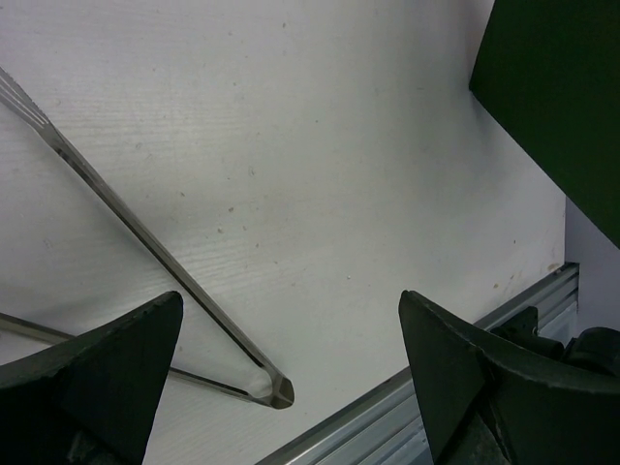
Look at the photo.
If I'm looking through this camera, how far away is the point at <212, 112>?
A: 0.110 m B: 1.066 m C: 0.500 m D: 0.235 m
D: 0.235 m
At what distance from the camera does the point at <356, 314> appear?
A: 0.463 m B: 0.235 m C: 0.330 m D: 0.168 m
C: 0.330 m
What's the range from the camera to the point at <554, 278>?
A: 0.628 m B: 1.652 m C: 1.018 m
A: 0.628 m
